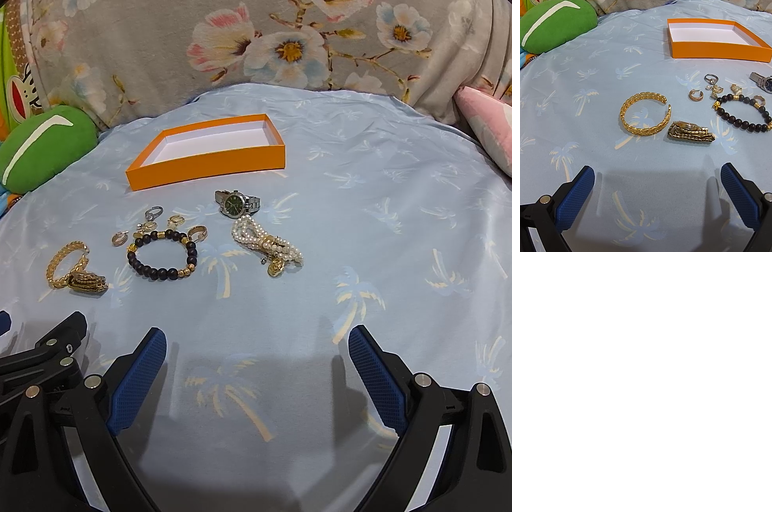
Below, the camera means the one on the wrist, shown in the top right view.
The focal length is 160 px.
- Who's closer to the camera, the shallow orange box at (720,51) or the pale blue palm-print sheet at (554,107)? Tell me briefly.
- That would be the pale blue palm-print sheet.
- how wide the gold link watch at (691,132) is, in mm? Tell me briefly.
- I'd put it at 16 millimetres.
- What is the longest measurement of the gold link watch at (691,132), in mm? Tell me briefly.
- close to 43 millimetres
